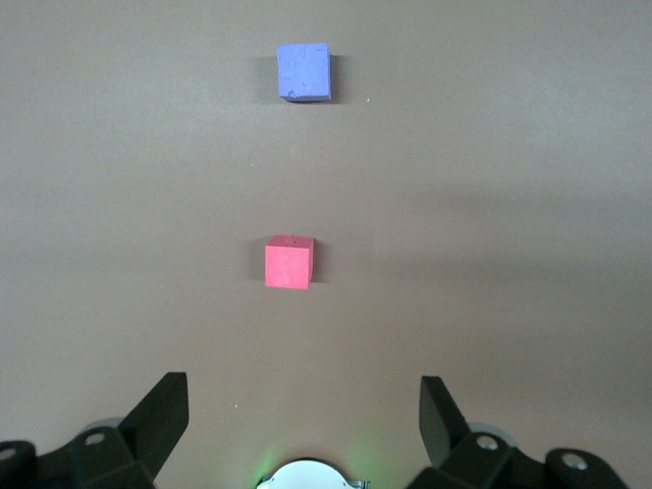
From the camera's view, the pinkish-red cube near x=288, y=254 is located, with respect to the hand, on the left.
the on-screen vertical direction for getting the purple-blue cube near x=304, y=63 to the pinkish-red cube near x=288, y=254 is down
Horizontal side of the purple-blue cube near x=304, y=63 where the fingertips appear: right
